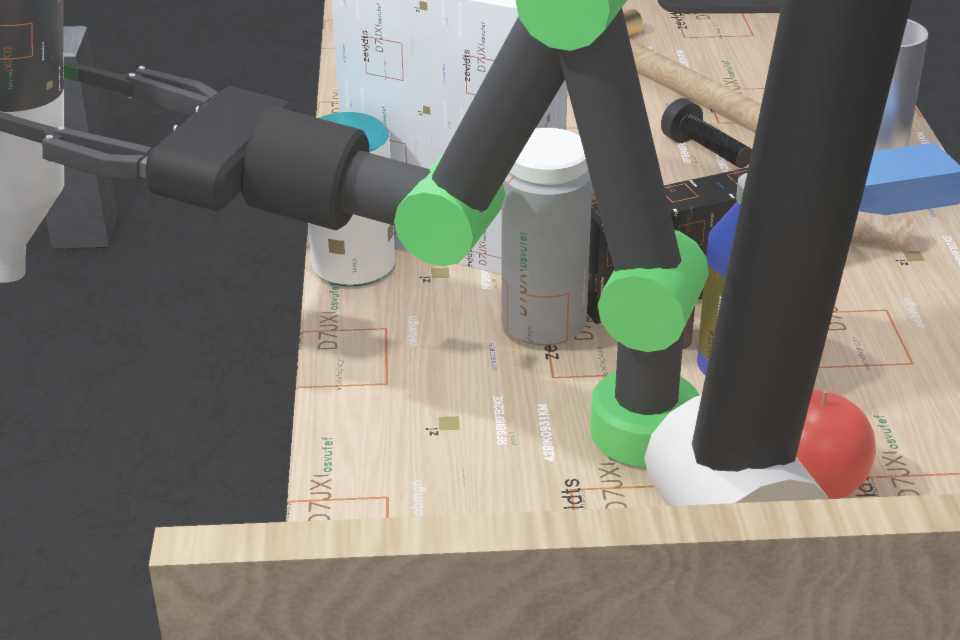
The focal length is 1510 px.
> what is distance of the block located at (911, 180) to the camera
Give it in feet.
4.1 feet
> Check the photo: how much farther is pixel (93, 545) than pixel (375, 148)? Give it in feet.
2.6 feet
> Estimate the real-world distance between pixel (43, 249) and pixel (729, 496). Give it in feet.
6.5 feet
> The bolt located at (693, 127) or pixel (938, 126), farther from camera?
pixel (938, 126)
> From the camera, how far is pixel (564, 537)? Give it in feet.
1.8 feet
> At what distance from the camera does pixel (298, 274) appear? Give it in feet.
8.0 feet
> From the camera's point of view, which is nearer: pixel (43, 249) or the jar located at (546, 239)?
the jar located at (546, 239)
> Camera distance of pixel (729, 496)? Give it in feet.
2.3 feet
